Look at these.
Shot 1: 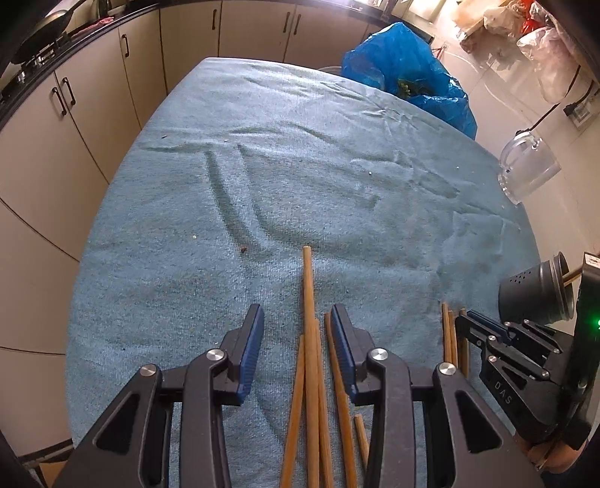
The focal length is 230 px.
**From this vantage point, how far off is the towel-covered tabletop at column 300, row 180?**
about 190 mm

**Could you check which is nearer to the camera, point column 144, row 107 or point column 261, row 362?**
point column 261, row 362

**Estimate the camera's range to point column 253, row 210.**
about 170 mm

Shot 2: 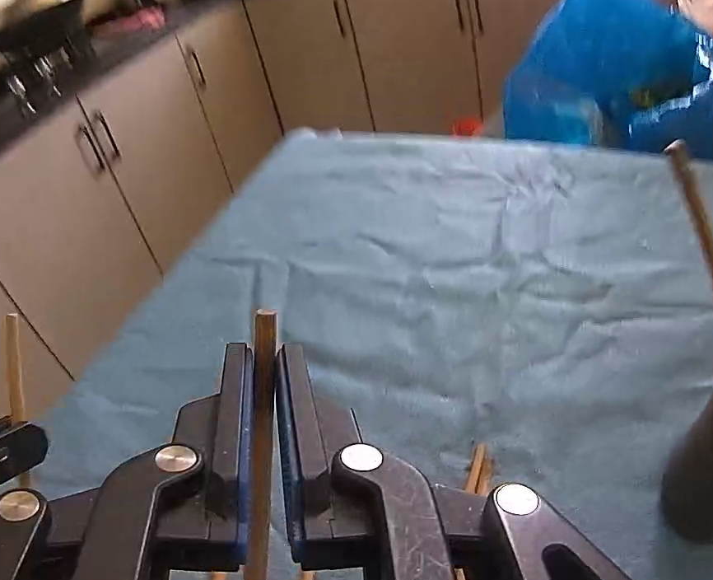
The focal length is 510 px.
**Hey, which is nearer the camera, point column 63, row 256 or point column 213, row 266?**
point column 213, row 266

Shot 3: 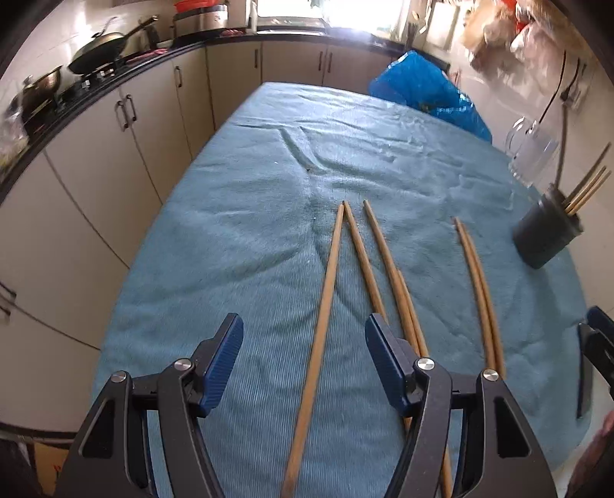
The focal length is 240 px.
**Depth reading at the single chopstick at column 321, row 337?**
about 151 mm

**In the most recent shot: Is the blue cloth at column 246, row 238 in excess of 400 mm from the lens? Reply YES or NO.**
NO

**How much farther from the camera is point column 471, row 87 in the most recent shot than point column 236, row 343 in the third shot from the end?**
592 mm

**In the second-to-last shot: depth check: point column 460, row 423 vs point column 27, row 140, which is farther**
point column 27, row 140

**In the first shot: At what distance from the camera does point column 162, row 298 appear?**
about 131 mm

